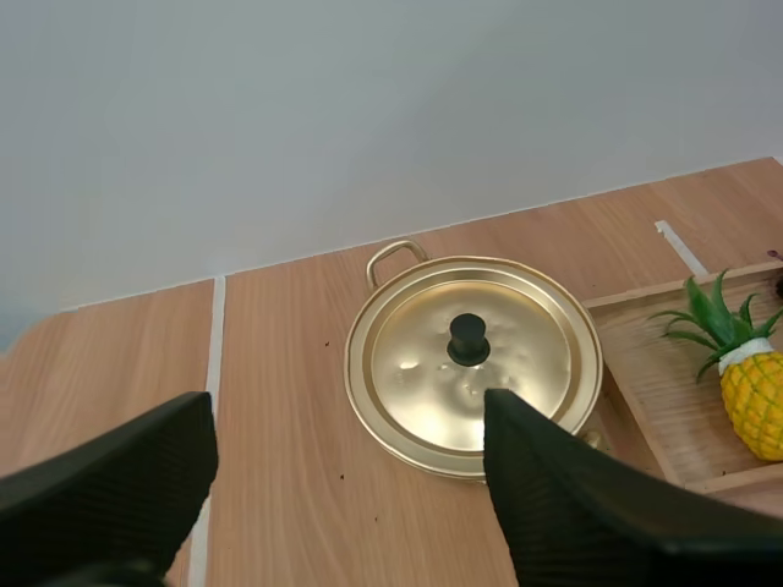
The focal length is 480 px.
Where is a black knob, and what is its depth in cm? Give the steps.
Location: (469, 339)
Edges: (468, 313), (468, 366)
Apparent span = 366 - 313 = 53 px
True span ≈ 3.4 cm
Distance from the camera = focal length · true span / apparent span = 480 · 3.4 / 53 = 30.8 cm
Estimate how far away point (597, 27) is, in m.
0.372
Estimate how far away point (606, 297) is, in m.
0.392
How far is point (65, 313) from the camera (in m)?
0.501
